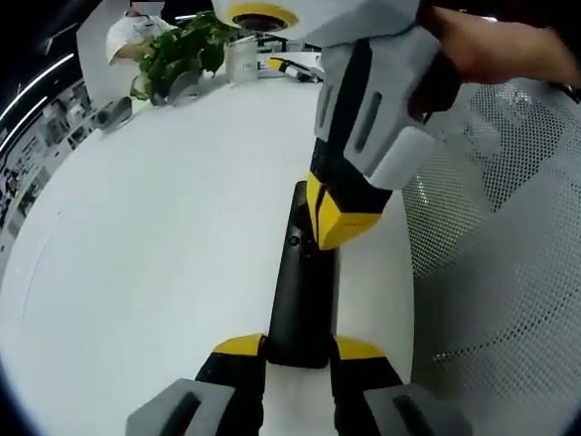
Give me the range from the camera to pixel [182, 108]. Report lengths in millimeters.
393
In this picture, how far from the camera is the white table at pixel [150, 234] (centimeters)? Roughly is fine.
18
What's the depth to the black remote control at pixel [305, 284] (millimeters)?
134
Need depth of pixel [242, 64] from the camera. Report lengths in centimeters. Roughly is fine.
46
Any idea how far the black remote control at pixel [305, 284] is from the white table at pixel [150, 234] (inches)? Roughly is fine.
6
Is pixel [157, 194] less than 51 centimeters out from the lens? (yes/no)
yes
